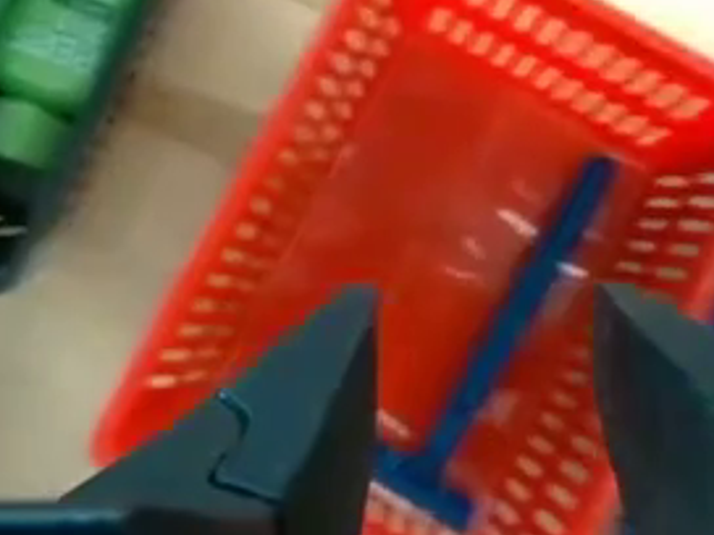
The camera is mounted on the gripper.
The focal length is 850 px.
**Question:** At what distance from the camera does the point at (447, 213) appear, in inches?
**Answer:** 10.2 in

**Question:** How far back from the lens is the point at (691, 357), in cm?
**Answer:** 8.0 cm

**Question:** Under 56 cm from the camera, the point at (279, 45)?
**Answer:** yes

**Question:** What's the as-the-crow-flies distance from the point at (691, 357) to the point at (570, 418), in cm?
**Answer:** 17.0 cm

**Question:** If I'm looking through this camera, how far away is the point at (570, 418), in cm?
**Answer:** 24.4 cm

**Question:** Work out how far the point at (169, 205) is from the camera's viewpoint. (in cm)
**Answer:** 26.3 cm

